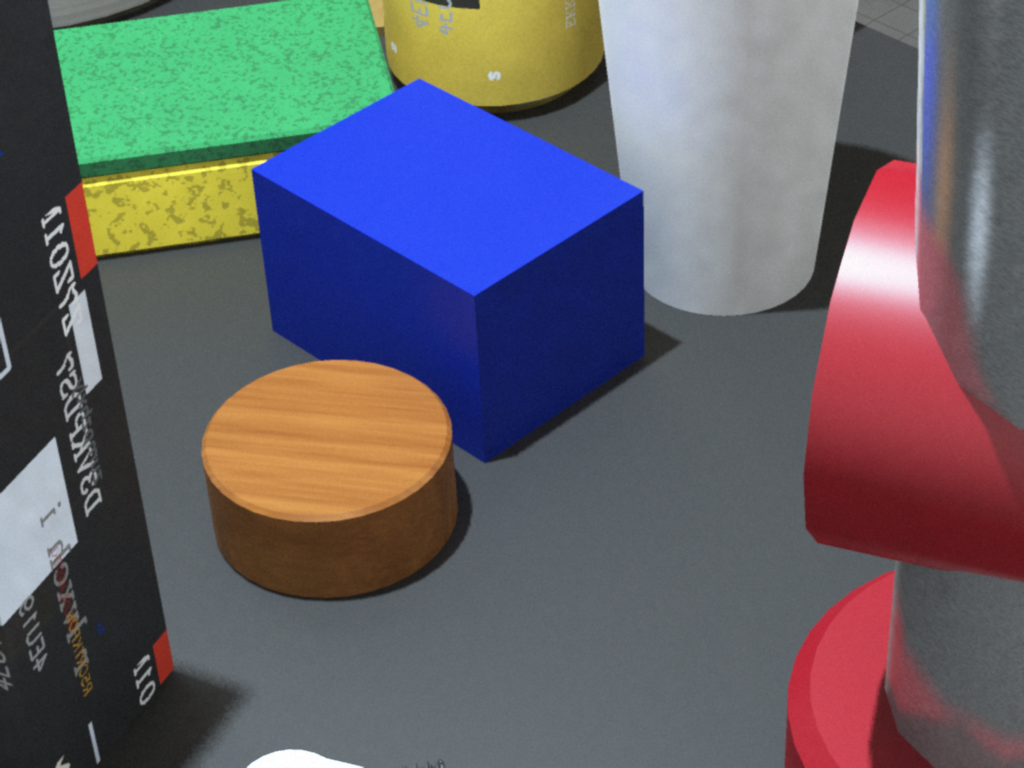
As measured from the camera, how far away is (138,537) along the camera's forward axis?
457 millimetres

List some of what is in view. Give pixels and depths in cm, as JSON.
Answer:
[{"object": "cylinder", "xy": [331, 478], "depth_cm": 49.4}]

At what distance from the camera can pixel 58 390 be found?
1.367 ft

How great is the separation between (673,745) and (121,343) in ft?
0.628

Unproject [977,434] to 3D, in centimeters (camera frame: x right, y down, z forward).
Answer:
(7.1, 0.8, 35.0)

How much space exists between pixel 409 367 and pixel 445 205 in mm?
39

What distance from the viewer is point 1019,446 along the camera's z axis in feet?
1.142

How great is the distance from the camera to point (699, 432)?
53.8 centimetres

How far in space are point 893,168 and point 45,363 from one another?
154mm

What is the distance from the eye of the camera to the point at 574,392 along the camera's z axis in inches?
21.54

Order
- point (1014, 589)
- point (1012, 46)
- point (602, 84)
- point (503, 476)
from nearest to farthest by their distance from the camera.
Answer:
point (1012, 46) < point (1014, 589) < point (503, 476) < point (602, 84)

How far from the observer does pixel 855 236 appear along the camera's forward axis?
0.361m

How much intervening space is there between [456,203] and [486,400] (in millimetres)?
47

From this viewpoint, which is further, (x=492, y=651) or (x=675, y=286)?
(x=675, y=286)

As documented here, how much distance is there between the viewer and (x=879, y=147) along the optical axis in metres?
0.630

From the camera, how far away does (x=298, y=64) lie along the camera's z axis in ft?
2.023

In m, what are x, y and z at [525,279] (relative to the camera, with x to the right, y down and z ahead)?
(0.003, -0.023, 0.514)

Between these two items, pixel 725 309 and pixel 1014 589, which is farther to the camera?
pixel 725 309
